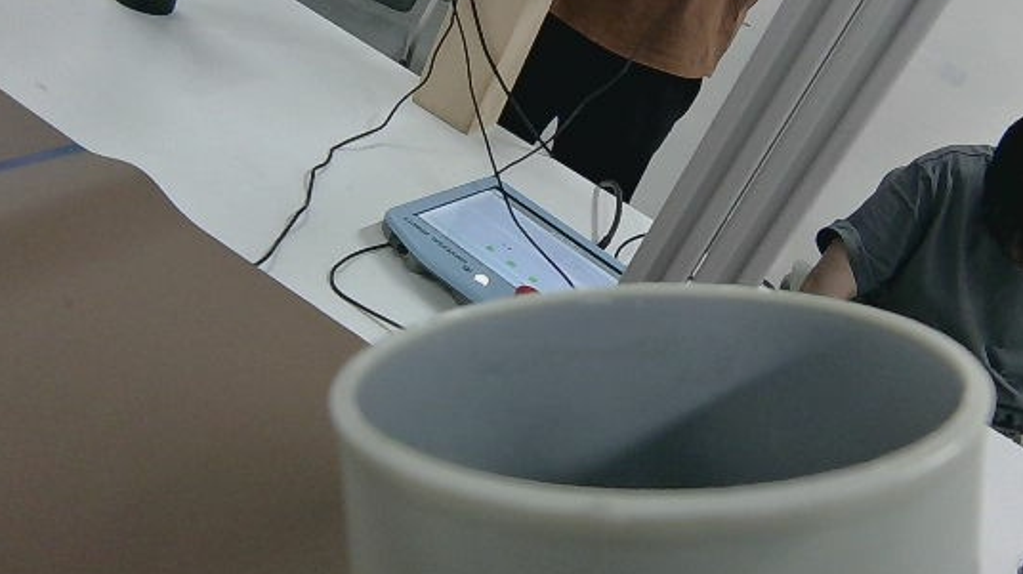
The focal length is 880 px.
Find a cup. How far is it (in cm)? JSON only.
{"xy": [737, 471], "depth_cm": 17.5}
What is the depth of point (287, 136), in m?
0.957
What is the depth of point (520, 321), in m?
0.168
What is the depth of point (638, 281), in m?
0.452
